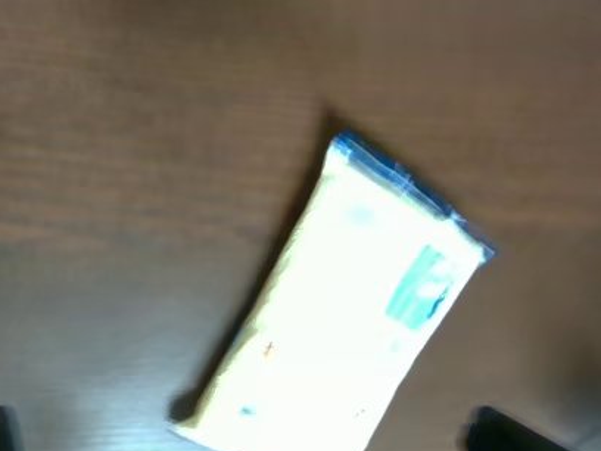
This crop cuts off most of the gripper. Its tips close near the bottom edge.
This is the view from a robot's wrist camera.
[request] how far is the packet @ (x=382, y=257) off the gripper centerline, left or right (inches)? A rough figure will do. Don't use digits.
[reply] Four inches right.
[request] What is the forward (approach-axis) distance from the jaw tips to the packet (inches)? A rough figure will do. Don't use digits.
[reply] Eight inches.
